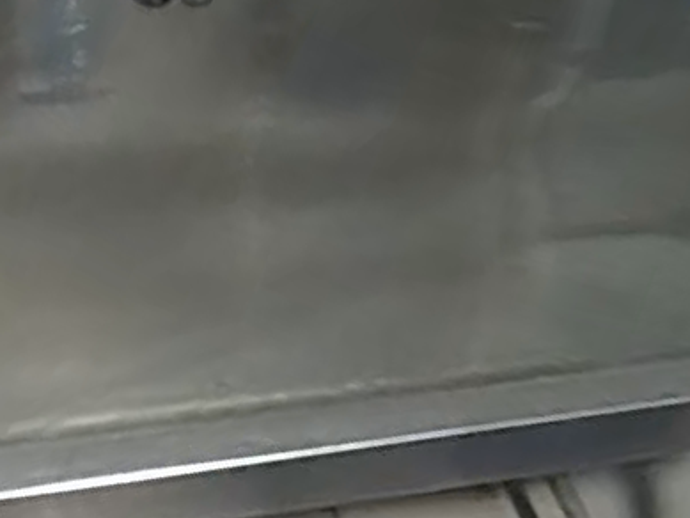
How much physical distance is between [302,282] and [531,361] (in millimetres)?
131

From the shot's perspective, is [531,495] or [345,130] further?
[531,495]

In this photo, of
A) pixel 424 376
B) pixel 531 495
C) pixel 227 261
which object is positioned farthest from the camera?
pixel 531 495

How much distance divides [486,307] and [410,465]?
0.12 m

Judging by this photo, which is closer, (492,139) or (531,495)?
(492,139)

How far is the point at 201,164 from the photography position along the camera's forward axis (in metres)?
0.75

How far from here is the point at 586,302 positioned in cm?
68.5

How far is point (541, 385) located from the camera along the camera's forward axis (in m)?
0.63

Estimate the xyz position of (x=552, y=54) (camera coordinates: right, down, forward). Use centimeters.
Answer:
(18.2, -18.1, 108.0)

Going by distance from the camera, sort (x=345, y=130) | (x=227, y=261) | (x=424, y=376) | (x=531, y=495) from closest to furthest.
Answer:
(x=424, y=376) < (x=227, y=261) < (x=345, y=130) < (x=531, y=495)

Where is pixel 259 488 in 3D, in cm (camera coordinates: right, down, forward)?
(-4.1, 10.7, 58.2)

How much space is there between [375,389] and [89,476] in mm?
149

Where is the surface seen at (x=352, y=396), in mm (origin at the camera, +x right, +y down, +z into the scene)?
(3, 67, 607)

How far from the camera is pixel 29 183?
28.16 inches

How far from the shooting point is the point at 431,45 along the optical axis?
3.163 feet

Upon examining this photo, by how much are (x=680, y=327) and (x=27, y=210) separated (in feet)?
1.21

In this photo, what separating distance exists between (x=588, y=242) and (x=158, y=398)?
0.27 meters

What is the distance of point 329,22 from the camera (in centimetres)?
93.1

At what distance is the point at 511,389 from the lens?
0.62 metres

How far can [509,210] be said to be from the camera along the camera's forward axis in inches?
29.29

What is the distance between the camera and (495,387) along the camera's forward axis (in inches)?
24.63

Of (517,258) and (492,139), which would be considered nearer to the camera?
(517,258)

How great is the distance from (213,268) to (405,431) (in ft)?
0.53
